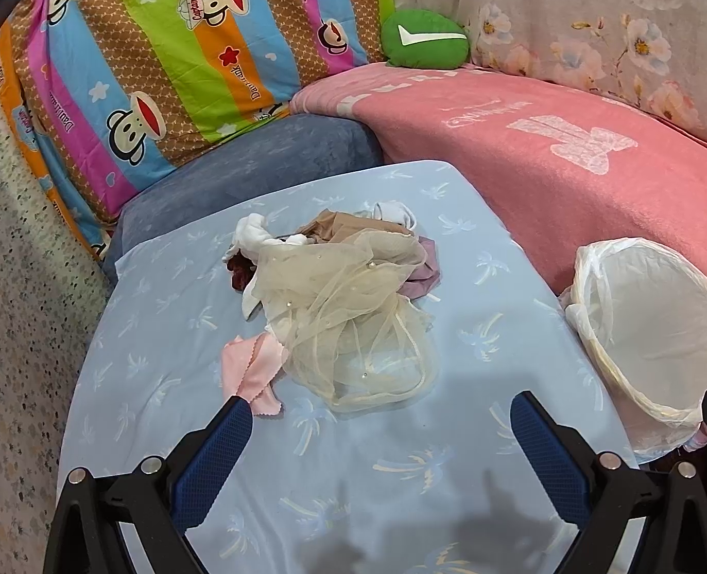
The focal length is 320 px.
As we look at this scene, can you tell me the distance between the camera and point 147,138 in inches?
28.96

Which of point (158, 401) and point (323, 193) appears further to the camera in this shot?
point (323, 193)

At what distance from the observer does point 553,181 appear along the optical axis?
394 mm

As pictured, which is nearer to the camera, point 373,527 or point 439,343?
point 373,527

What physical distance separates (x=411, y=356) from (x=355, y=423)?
0.074 meters

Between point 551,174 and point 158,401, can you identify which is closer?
point 158,401

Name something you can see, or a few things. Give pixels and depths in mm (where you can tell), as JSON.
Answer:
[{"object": "striped monkey-print cover", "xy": [169, 72], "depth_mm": 650}, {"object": "bin", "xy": [653, 329], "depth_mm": 309}, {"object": "pink cloth", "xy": [249, 365], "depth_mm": 274}, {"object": "cream mesh cloth", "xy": [344, 319]}, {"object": "green cushion", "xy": [421, 38], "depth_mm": 937}, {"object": "light blue table", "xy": [179, 298], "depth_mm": 407}]

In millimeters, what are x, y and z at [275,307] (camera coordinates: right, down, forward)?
(-71, 18, 282)

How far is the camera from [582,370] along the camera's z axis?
21.7 cm

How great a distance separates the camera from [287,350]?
280mm

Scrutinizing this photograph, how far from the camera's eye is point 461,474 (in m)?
0.193

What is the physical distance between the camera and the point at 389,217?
12.50 inches

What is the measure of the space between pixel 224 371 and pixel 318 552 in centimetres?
18.3

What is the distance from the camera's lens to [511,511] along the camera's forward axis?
0.532ft

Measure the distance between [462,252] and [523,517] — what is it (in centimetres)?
28.0

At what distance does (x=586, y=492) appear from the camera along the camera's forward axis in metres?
0.050

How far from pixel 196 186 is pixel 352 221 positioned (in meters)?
0.595

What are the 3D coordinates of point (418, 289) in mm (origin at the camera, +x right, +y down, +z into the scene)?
(64, 2, 308)
